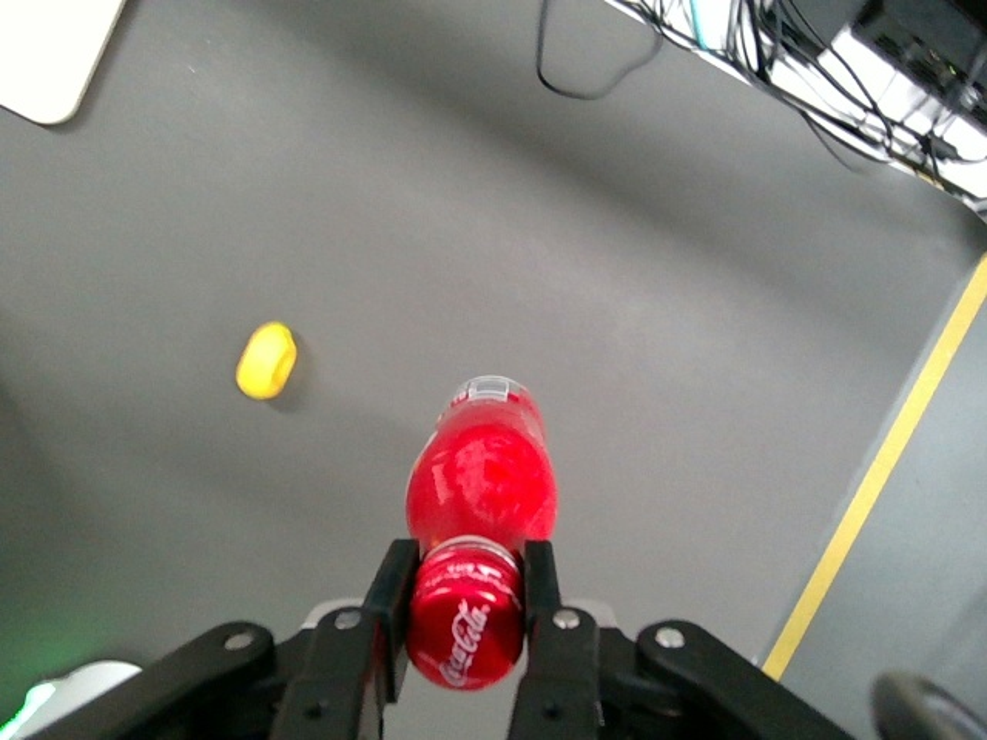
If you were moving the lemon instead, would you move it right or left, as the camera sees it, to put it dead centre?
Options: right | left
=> right
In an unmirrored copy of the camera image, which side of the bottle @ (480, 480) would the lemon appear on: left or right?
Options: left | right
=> left
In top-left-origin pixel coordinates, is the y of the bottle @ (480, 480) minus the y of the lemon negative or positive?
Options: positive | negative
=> positive
